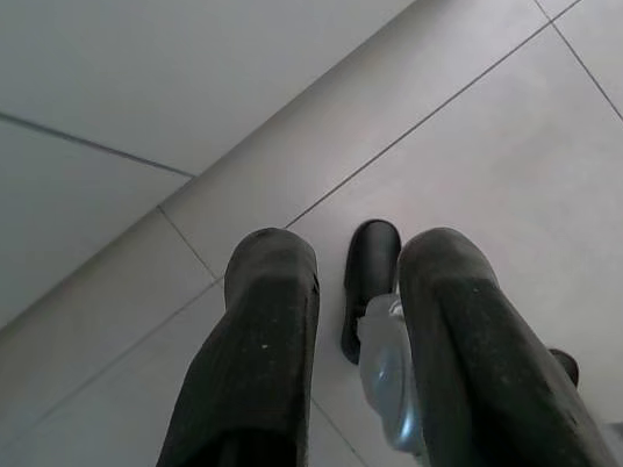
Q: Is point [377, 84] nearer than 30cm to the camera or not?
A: no
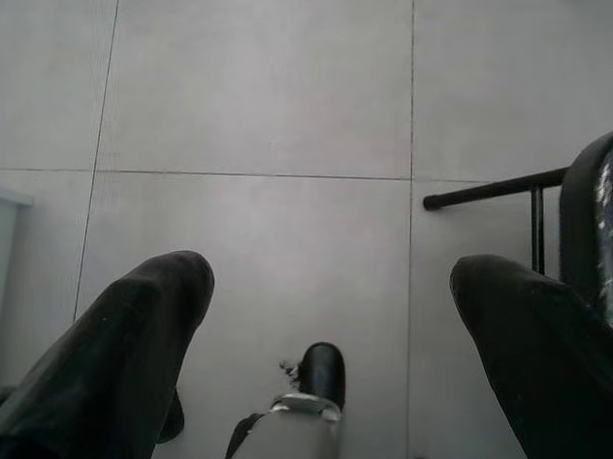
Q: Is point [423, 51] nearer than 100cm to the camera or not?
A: yes
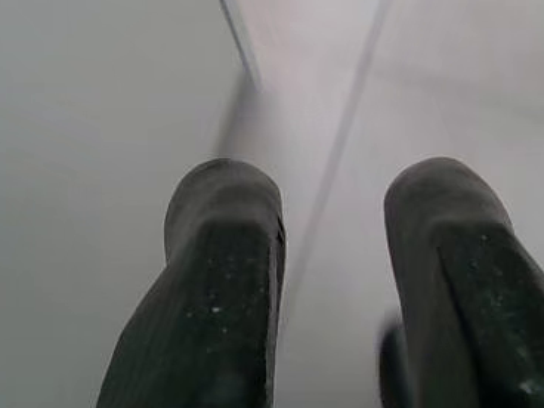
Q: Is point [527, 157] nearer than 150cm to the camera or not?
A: yes
